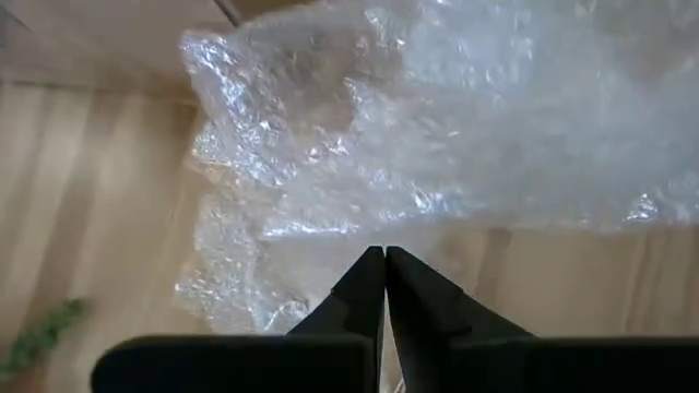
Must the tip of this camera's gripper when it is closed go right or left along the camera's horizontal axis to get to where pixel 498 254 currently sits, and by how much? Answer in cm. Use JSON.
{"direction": "right", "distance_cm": 8.9}

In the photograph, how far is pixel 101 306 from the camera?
26.8 centimetres

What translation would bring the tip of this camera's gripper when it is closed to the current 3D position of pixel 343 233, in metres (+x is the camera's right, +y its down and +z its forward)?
(-0.016, 0.003, 0.130)

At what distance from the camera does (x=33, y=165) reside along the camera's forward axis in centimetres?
28.8

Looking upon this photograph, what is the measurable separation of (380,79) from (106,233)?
241 millimetres

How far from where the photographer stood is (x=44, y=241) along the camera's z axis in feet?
0.92

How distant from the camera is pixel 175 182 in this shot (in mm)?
272

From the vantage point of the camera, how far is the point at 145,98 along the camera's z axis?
0.926ft

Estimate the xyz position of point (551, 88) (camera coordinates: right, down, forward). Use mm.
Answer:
(137, -77, 242)

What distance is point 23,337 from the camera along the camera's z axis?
0.885 ft

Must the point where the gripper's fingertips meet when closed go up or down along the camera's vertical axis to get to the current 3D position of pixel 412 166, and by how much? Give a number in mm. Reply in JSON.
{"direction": "up", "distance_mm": 42}

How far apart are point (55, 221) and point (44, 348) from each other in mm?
98

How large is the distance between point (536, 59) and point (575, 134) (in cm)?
5.9

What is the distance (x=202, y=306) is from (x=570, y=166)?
27.8 cm

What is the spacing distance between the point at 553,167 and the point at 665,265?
9.5 centimetres

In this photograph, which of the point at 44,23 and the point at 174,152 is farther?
the point at 174,152

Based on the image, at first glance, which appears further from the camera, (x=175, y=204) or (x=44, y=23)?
(x=175, y=204)

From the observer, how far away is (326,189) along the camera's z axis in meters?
0.24

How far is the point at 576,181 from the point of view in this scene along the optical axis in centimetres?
23.8

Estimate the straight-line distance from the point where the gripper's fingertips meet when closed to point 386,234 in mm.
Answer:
132

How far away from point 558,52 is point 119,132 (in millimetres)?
338

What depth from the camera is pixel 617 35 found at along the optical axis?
250 millimetres

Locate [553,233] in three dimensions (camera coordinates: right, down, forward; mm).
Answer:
(136, 22, 238)

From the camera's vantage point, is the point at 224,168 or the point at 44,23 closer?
the point at 44,23

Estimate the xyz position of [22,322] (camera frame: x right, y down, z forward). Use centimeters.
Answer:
(-25.7, 9.5, 27.3)
